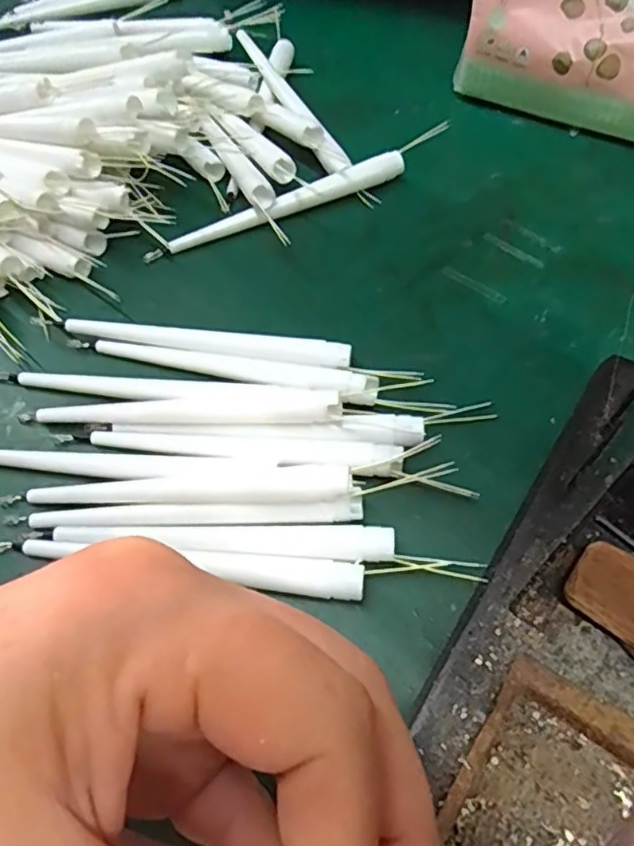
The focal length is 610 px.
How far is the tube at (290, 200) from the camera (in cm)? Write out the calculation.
Opposite edges: (171, 254), (403, 161)
True size ~ 11.3 cm
Size in pixels = sqrt((403 - 171)**2 + (254 - 161)**2) = 250 px
Depth = focal length * true size / size in pixels = 610 * 11.3 / 250 = 27.6 cm
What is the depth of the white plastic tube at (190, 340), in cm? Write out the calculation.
Opposite edges: (64, 324), (351, 357)
True size ~ 11.3 cm
Size in pixels = sqrt((351 - 64)**2 + (357 - 324)**2) = 289 px
Depth = focal length * true size / size in pixels = 610 * 11.3 / 289 = 23.9 cm
